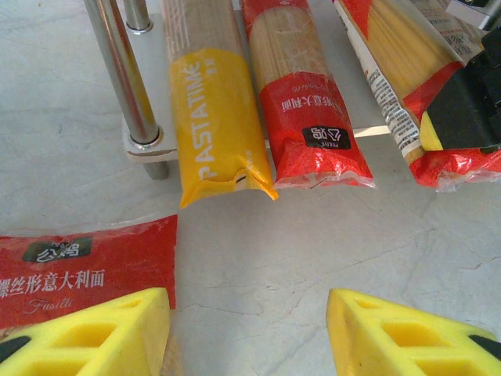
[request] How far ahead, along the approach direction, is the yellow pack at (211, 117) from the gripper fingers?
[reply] roughly 182 mm
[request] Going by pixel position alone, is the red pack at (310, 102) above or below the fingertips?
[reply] above
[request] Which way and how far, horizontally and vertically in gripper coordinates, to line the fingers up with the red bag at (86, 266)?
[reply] left 126 mm, down 88 mm
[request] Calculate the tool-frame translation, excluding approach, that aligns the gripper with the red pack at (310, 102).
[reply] right 54 mm, up 24 mm
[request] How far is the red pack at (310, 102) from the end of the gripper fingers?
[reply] roughly 207 mm
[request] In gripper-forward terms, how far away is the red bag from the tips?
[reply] roughly 122 mm
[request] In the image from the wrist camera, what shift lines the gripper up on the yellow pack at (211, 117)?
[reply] left 28 mm, up 15 mm
